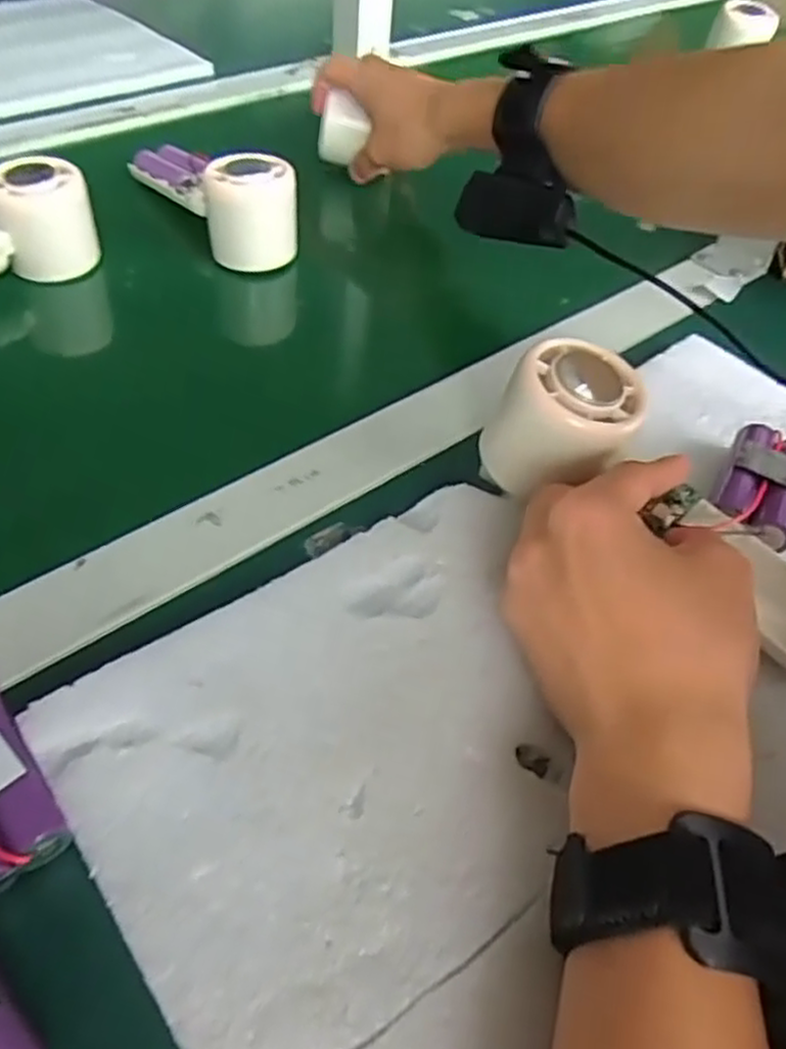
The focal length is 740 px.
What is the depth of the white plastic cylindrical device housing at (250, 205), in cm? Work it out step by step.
Edges: (248, 151), (248, 273)
Physical span: about 7.7 cm
Span in the image = 273 - 151 = 122 px
Depth = focal length * physical span / span in the image = 740 * 7.7 / 122 = 46.7 cm
